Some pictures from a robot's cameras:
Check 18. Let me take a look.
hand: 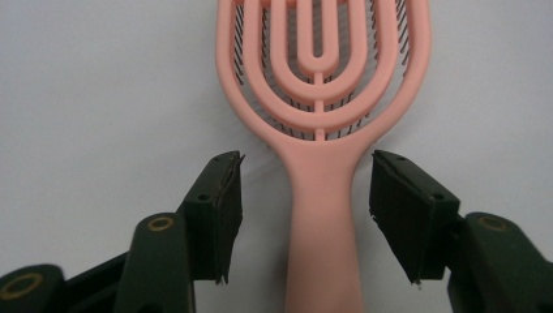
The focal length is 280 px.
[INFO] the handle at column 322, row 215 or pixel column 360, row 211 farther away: pixel column 360, row 211
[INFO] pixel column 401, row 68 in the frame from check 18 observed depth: 132 mm
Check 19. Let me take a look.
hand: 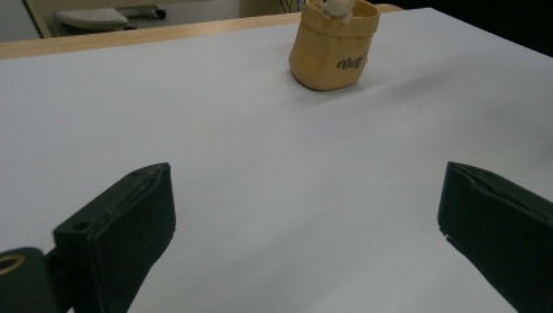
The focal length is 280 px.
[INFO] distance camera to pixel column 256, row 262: 163 mm
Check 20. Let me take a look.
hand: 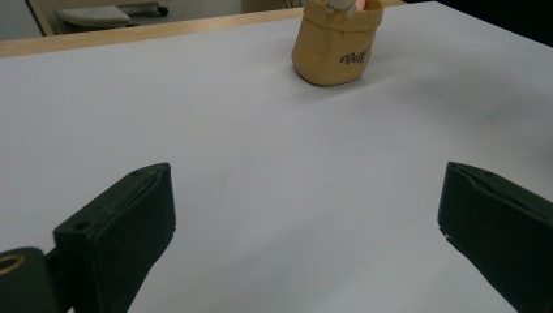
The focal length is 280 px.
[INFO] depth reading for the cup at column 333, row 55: 277 mm
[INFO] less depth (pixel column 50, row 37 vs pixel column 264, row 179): pixel column 264, row 179
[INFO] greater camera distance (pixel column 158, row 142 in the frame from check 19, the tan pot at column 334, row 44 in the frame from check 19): the tan pot at column 334, row 44 in the frame from check 19
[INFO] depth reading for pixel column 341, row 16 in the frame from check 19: 253 mm
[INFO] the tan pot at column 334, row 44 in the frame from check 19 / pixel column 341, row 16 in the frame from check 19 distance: 27 mm
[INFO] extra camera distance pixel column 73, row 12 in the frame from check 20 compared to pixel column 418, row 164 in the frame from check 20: 1291 mm
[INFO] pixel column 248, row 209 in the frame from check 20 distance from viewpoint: 185 mm
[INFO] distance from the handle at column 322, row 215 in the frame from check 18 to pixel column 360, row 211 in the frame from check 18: 30 mm
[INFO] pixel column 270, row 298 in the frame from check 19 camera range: 150 mm
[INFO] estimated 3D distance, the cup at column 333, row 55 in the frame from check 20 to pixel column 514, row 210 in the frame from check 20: 238 mm
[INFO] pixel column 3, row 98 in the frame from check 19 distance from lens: 242 mm
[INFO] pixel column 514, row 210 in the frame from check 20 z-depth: 67 mm
